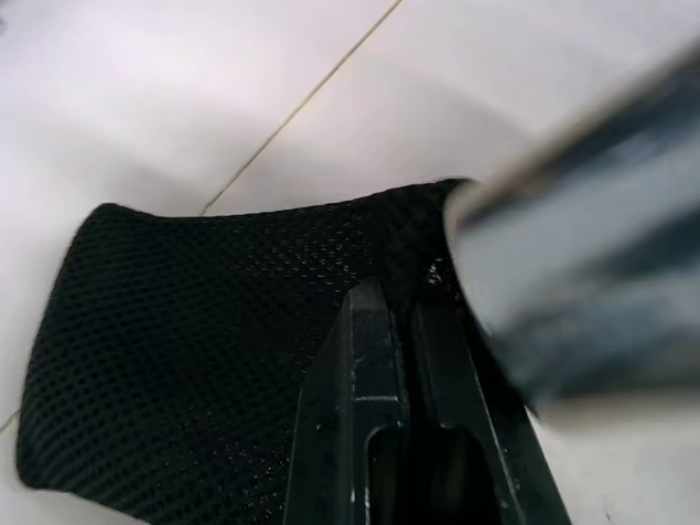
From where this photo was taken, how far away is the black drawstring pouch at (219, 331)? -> It's 12.6cm away.
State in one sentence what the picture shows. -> The picture shows a robot gripper's dark jaws at a black mesh item on a white surface, with a shiny silver cylinder blurred on the right.
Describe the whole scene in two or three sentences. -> A black mesh item lies on a white tiled floor or surface with thin seams between the tiles. Dark gripper jaws reach in from the bottom edge over the mesh. A blurry, shiny silver cylindrical object sits close to the camera on the right.
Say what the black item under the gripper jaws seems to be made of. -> Mesh fabric
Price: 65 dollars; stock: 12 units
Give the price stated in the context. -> 65 dollars
